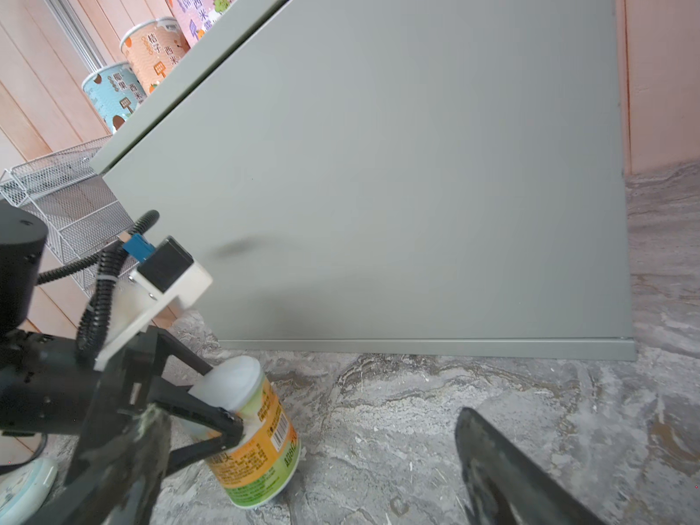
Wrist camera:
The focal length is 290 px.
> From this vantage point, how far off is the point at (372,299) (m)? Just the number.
0.323
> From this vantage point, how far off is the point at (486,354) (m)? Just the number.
0.309
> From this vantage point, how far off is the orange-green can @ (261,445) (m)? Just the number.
0.229
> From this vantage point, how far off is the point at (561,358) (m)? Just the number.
0.283
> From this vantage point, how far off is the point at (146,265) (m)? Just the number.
0.184
